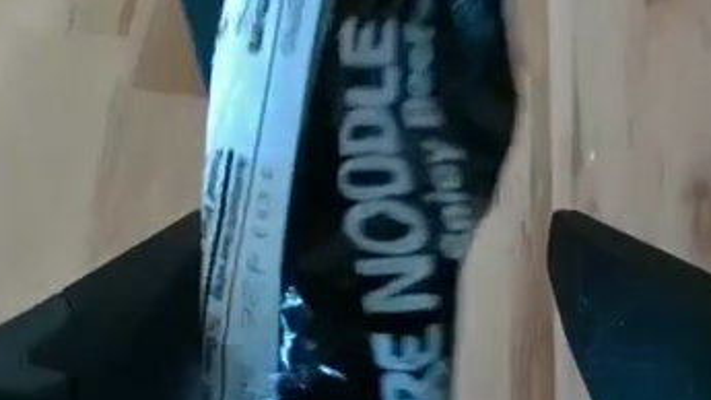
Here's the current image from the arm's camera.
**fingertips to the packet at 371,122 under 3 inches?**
yes

